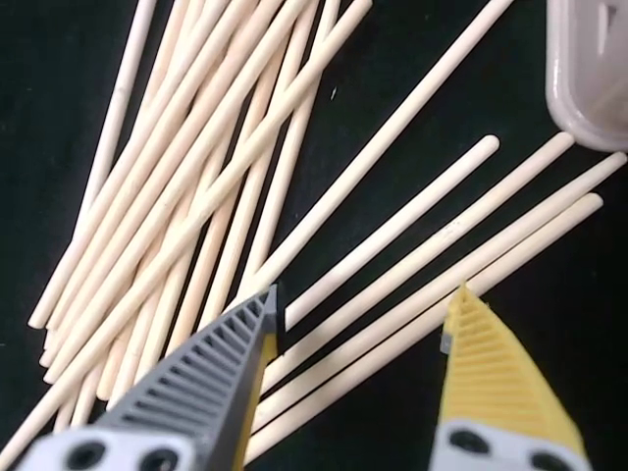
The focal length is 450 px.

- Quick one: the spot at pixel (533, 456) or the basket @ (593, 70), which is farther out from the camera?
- The basket @ (593, 70).
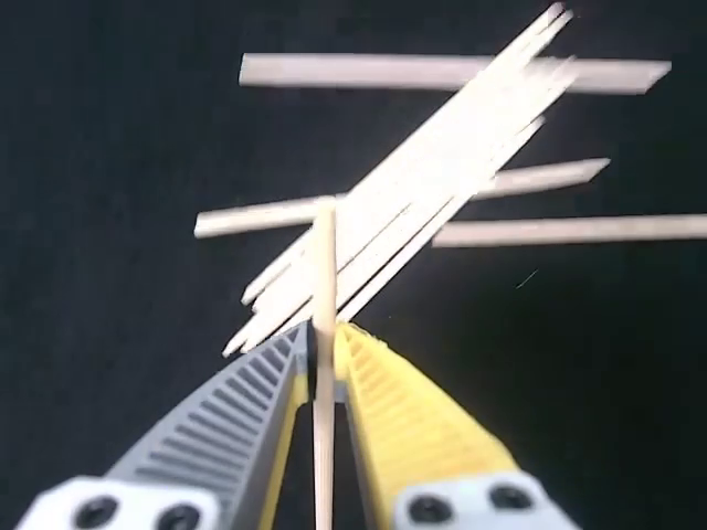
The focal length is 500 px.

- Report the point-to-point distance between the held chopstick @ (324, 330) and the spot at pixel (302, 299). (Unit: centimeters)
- 11.7 cm.
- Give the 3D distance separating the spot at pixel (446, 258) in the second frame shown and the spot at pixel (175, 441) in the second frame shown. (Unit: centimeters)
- 18.7 cm.
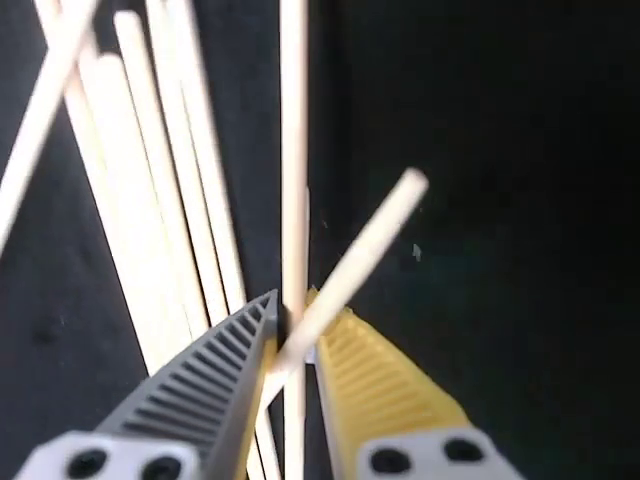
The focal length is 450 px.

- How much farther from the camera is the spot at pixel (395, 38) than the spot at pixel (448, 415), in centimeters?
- 2.6 cm.
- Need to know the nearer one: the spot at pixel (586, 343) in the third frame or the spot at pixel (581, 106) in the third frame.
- The spot at pixel (581, 106) in the third frame.
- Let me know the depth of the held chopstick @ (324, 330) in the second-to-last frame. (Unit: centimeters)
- 13.3 cm.
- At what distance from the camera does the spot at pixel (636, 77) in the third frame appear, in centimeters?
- 11.3 cm.
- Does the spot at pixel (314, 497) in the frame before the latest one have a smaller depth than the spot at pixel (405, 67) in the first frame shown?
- No.
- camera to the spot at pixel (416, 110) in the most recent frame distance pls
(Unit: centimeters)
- 11.8 cm.
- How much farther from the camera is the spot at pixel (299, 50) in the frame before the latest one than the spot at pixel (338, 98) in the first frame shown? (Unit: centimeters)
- 9.5 cm.
